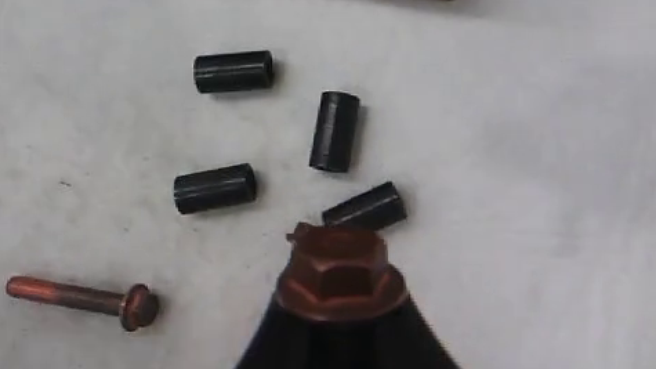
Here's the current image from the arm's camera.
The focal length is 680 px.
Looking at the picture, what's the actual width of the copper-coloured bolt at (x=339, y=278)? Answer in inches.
approx. 0.8 inches
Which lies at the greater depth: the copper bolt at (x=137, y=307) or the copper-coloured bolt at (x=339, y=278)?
the copper bolt
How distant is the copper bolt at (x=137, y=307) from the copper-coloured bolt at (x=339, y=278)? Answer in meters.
approx. 0.216 meters
